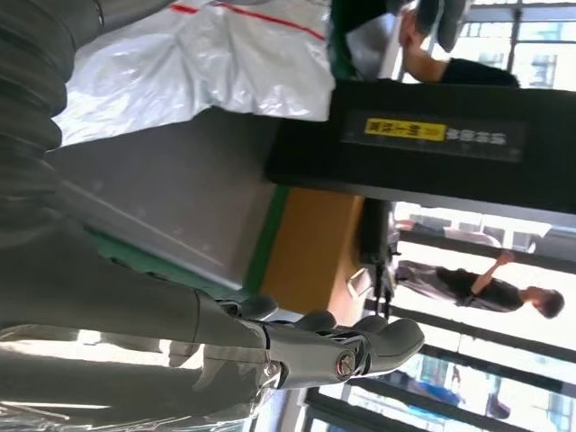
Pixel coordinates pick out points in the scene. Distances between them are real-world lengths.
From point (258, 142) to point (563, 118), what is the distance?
1.112 ft

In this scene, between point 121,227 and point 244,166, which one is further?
point 244,166

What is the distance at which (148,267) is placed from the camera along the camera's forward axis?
1.293 ft

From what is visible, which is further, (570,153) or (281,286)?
(281,286)

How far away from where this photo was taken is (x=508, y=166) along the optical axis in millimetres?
388

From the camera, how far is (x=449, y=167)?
41.1cm

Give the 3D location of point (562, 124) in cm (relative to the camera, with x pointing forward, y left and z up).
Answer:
(38.1, -28.8, 9.6)

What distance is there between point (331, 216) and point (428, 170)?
0.678ft

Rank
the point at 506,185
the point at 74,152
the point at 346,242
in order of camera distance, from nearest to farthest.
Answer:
1. the point at 74,152
2. the point at 506,185
3. the point at 346,242

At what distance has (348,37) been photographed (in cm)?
71.8

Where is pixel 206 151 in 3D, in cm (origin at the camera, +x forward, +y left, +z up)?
(39.9, 8.1, 6.5)

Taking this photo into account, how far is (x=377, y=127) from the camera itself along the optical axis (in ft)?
1.519

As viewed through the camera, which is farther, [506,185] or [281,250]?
[281,250]

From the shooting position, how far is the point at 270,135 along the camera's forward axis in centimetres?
49.9

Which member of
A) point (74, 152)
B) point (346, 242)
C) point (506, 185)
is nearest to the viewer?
point (74, 152)

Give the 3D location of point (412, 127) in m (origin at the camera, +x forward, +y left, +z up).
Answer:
(0.445, -0.147, 0.104)

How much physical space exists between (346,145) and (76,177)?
29.5cm

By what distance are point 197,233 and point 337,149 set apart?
0.639 feet

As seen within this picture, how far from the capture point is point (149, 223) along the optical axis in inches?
13.67

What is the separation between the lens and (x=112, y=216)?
12.39 inches

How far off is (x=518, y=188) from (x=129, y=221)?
37.0 cm

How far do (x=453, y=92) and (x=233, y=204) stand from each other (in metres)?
0.289

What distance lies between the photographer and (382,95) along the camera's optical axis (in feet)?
1.563
